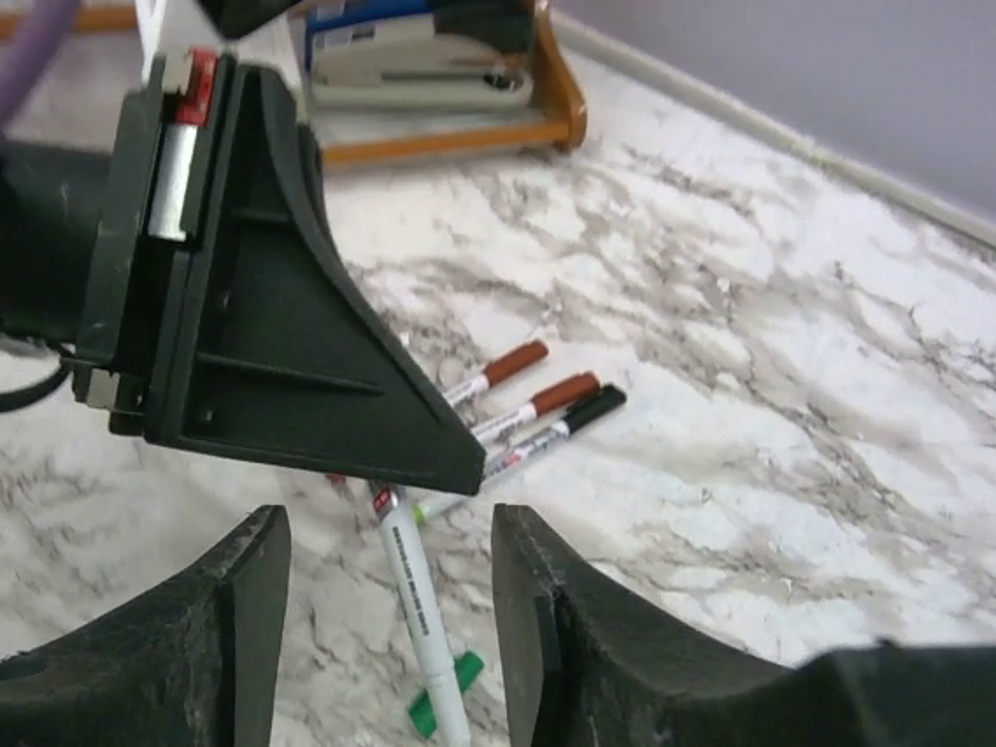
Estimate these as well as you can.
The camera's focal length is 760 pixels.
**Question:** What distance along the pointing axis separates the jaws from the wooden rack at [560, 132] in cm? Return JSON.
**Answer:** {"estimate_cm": 38.9}

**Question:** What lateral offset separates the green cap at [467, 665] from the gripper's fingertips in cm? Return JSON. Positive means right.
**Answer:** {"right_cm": 2.5}

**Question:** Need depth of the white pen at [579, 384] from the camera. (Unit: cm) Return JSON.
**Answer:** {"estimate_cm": 41.6}

